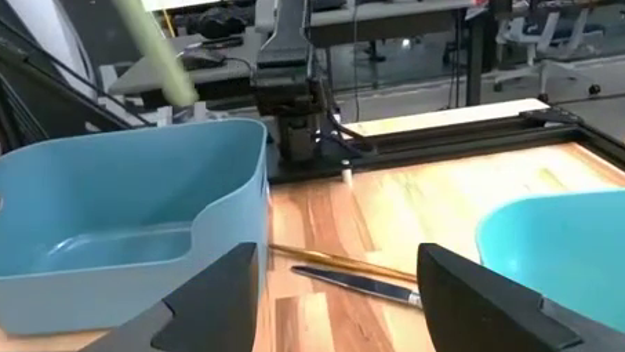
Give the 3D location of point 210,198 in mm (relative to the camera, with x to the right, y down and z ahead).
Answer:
(-115, 25, 502)

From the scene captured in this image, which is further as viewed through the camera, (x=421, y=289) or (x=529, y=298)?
(x=421, y=289)

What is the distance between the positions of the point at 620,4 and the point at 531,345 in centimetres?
244.0

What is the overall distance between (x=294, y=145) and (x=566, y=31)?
3.09m

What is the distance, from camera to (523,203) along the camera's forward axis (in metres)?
0.28

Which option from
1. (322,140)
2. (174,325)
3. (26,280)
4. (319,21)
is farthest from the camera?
(319,21)

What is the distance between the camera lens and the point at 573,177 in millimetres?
520

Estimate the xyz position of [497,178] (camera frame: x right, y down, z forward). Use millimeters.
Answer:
(220, 4, 537)

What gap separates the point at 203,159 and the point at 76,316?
0.647ft

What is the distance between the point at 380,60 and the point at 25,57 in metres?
3.31

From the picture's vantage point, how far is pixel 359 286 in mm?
393

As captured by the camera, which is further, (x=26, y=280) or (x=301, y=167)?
(x=301, y=167)

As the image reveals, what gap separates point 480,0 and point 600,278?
2183mm

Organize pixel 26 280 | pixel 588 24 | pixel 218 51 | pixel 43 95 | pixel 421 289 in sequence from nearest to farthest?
pixel 421 289, pixel 26 280, pixel 43 95, pixel 218 51, pixel 588 24

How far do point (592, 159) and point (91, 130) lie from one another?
2.031ft

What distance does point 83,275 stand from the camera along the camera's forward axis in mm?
336

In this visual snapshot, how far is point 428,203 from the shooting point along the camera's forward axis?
1.662ft

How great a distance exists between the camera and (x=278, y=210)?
0.53 metres

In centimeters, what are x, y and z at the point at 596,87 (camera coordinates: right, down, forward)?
(191.2, -59.4, 303.9)

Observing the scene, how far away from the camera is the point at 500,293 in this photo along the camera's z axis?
0.08 m

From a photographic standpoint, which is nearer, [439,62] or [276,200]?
[276,200]

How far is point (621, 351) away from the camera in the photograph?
5.9 centimetres

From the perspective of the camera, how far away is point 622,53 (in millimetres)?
3174
